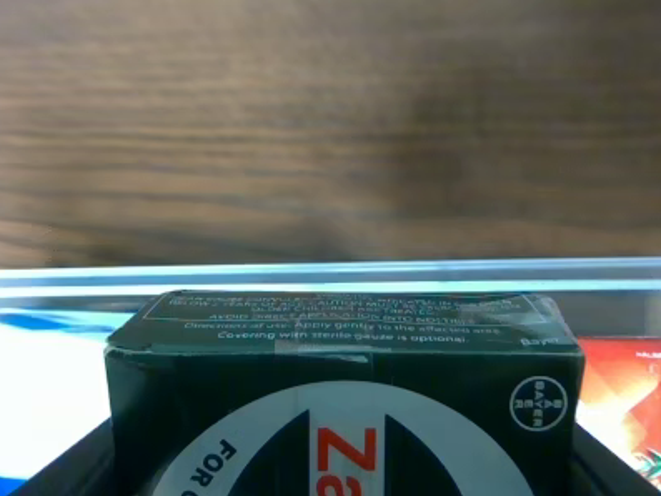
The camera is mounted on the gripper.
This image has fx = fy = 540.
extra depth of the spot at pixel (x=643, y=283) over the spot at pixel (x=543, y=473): 128 mm.
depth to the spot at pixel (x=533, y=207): 207 mm.
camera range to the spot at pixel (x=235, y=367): 66 mm.
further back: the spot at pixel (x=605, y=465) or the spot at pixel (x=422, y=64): The spot at pixel (x=422, y=64).
